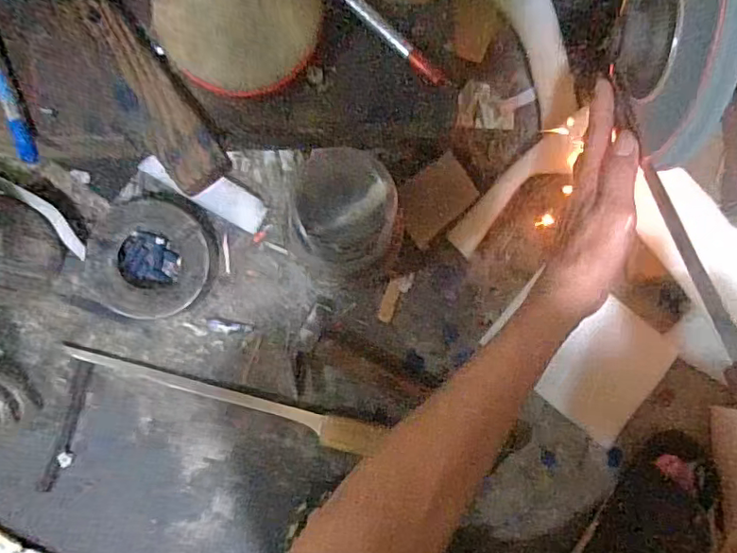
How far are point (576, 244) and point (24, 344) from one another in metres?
0.52

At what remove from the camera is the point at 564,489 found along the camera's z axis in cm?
52.3

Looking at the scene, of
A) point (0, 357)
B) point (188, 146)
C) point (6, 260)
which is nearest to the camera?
point (188, 146)

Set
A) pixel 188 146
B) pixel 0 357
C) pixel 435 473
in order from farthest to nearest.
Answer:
1. pixel 0 357
2. pixel 188 146
3. pixel 435 473

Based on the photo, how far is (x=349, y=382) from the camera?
21.43 inches

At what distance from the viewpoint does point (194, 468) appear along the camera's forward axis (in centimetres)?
54.9

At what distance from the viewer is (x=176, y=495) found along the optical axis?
0.55 meters

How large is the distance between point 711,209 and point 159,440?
0.56 m

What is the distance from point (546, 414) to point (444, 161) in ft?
0.91

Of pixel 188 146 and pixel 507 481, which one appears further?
pixel 507 481

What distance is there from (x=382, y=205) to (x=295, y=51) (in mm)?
198

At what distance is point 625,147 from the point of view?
1.166ft

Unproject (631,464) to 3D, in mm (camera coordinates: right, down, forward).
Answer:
(266, 190, 513)

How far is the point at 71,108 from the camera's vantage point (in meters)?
0.38

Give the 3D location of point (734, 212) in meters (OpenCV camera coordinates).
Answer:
(0.326, -0.057, 0.456)

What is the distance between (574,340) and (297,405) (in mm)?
289

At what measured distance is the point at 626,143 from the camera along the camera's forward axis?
14.02 inches

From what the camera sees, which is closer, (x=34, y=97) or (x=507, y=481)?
(x=34, y=97)

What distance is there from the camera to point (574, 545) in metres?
0.51

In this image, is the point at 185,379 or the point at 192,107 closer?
the point at 192,107

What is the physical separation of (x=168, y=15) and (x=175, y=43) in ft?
0.06

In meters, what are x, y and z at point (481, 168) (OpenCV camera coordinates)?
(0.117, -0.108, 0.548)

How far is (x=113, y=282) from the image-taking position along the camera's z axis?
533 mm
